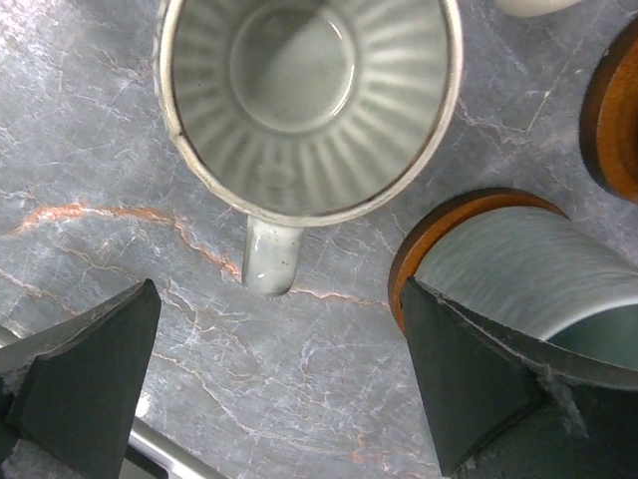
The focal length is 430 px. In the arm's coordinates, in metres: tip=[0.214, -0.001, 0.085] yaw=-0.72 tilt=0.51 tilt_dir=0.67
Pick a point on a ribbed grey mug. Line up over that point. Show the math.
Ribbed grey mug: at (308, 85)
Going straight down, the gripper lands at: (278, 284)
Offset right in the picture ≈ 0.020 m
Offset up in the picture ≈ 0.064 m
Picture right, in the arm's axes = (cos(yaw), sin(yaw)) = (cos(-0.72), sin(-0.72)) = (0.752, -0.659)
Picture up, in the arm's axes = (-sin(yaw), cos(yaw)) = (0.659, 0.752)
Move = offset right * picture right + offset up * picture up = 0.020 * (0.752, -0.659) + 0.064 * (0.659, 0.752) = (0.057, 0.035) m
Goal = tip + move = (0.214, -0.001) + (0.057, 0.035) = (0.271, 0.034) m
Distance to move = sqrt(0.057^2 + 0.035^2) = 0.067 m
Lined up before the move (within 0.02 m)? 0.067 >= 0.02, so no
